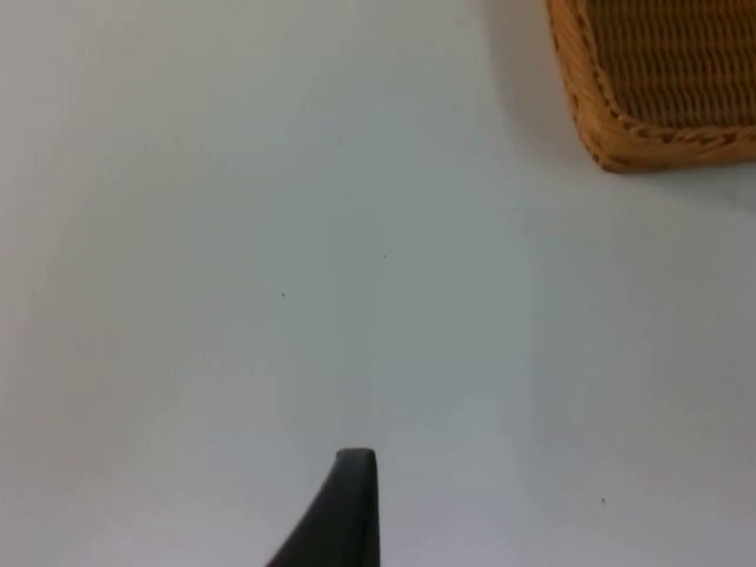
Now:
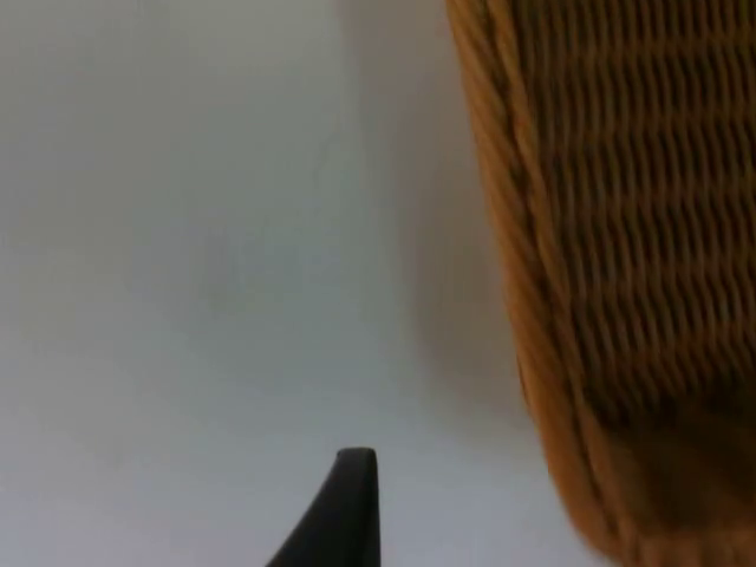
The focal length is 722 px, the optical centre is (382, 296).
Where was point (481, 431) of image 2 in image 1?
[548, 178]
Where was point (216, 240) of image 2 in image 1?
[396, 64]
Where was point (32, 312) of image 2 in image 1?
[298, 88]
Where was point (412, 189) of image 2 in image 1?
[509, 49]
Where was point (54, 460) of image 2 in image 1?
[304, 160]
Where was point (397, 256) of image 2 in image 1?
[499, 82]
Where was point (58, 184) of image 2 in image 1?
[315, 30]
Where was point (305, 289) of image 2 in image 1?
[445, 93]
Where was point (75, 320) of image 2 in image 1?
[319, 94]
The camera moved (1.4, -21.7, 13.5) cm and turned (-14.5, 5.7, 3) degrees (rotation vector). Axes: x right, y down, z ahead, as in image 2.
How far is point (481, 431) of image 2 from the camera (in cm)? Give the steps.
Same point in image 1: (548, 178)
Lens distortion: small
Without the rotation = (548, 178) rotated by (14.5, -5.7, -3) degrees = (472, -26)
Shift in y = -26 − 431 = -457 px
Pixels from centre = -26 − 296 = -322 px
Depth = (focal length × move down − pixels from centre × move ahead) / shift = (722 × (-21.7) − (-322) × 13.5) / (-457) = (-15667.4 − (-4347)) / (-457) = -11320.4 / (-457) = 24.8 cm
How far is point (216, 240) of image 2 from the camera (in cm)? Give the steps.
Same point in image 1: (396, 64)
Lens distortion: small
Without the rotation = (396, 64) rotated by (14.5, -5.7, -3) degrees = (302, -161)
Shift in y = -161 − 240 = -401 px
Pixels from centre = -161 − 296 = -457 px
Depth = (focal length × move down − pixels from centre × move ahead) / shift = (722 × (-21.7) − (-457) × 13.5) / (-401) = (-15667.4 − (-6169.5)) / (-401) = -9497.9 / (-401) = 23.7 cm
